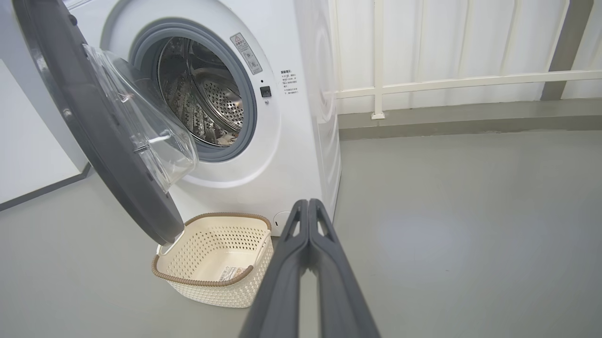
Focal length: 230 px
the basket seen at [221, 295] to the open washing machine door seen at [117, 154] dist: 0.359 meters
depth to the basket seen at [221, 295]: 0.472 meters
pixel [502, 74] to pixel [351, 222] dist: 1.008 meters
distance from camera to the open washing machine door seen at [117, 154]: 0.246 meters
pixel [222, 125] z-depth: 0.768 meters
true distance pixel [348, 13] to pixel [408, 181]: 0.795 meters
